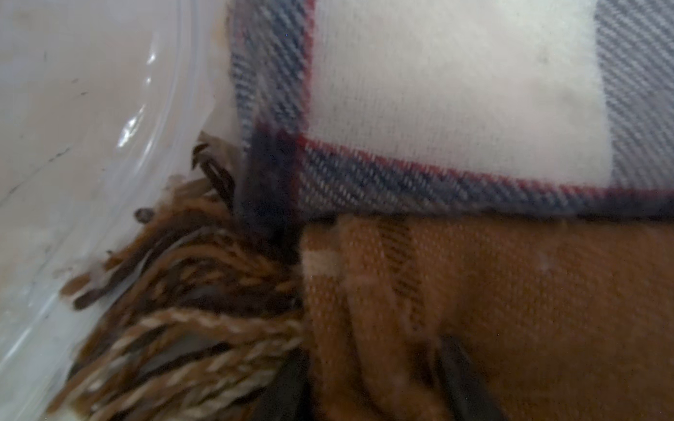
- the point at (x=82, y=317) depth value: 4.4in.
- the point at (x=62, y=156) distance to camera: 4.6in.
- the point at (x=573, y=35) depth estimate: 2.9in.
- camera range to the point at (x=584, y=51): 2.9in.
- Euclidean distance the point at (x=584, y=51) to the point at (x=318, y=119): 2.8in.
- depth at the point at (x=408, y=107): 3.0in.
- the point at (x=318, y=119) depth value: 3.2in.
